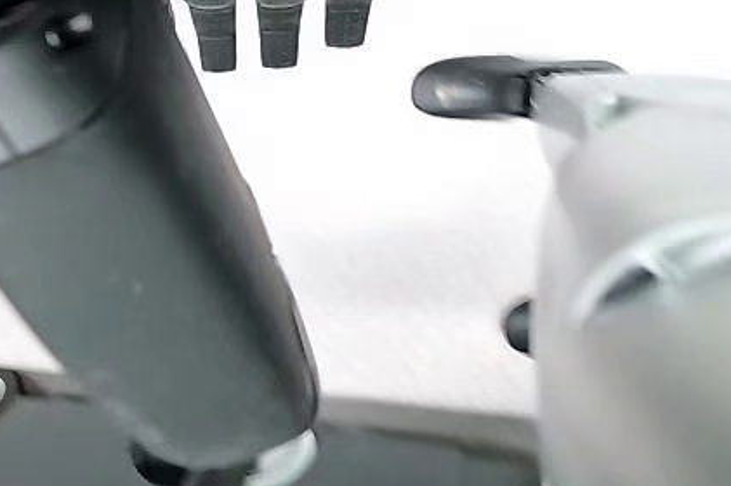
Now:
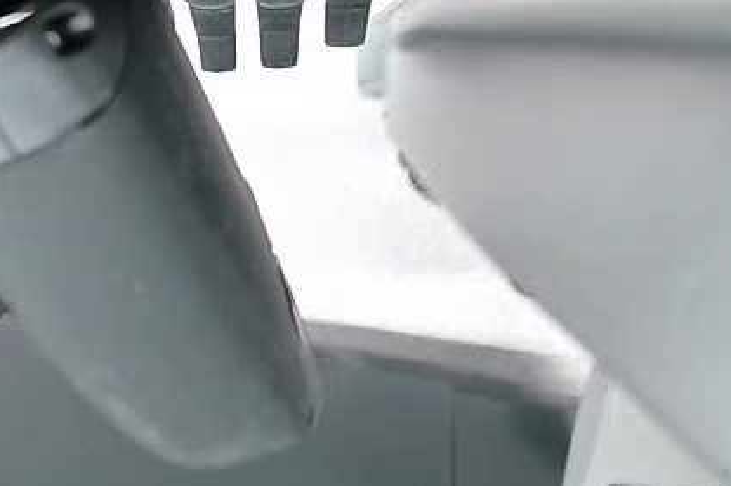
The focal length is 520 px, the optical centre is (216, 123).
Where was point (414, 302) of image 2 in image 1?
[417, 369]
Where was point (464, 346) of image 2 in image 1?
[469, 412]
